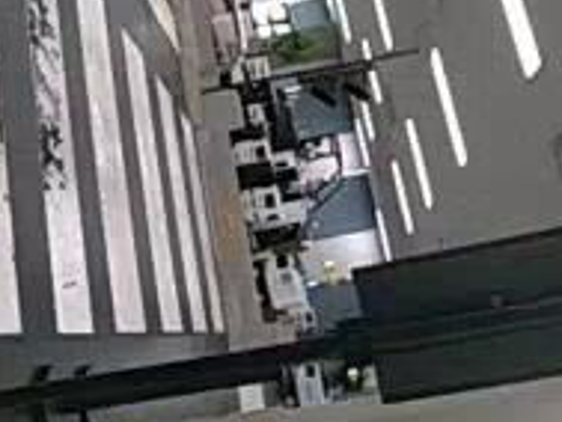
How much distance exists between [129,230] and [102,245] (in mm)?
553

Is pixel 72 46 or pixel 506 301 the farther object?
pixel 72 46

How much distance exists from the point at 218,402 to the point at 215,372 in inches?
156.09

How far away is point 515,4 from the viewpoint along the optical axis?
14.740ft

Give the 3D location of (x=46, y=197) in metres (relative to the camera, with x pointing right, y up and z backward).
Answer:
(-1.007, 0.056, -2.652)

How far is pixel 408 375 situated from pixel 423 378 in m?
0.04

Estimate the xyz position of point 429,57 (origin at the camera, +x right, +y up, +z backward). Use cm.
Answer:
(152.0, 161.3, -702.8)

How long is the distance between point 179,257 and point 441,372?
363.8cm

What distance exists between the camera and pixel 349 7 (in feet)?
25.08

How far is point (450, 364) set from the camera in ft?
5.39

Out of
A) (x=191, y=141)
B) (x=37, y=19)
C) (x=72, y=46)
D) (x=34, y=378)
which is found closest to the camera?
(x=34, y=378)

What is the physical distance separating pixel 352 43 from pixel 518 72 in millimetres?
3168

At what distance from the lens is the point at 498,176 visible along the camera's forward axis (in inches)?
229.06

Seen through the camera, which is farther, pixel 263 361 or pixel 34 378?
pixel 34 378

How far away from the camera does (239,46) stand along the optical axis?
25.040 ft

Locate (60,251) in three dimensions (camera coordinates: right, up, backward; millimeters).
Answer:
(-964, -178, -2726)

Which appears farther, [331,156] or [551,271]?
[331,156]

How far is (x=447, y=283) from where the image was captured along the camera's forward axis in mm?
1643

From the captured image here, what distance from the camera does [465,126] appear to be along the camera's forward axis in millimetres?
6583

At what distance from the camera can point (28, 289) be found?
235.2 cm

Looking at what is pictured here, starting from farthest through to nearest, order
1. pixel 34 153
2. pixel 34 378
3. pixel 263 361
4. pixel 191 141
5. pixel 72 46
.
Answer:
1. pixel 191 141
2. pixel 72 46
3. pixel 34 153
4. pixel 34 378
5. pixel 263 361

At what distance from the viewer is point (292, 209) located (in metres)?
8.62

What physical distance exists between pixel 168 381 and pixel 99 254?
1.75 m
